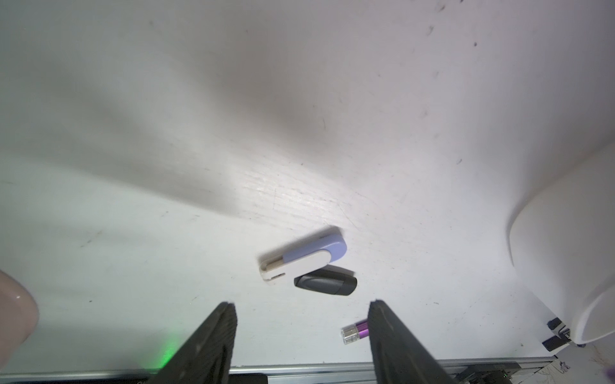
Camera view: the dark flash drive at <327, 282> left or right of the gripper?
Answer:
Right, no doubt.
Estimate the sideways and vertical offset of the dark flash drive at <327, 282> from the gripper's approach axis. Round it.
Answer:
The gripper should go 2 cm to the right and 4 cm down.
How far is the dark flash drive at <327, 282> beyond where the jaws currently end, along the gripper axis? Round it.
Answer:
Estimated 5 cm.
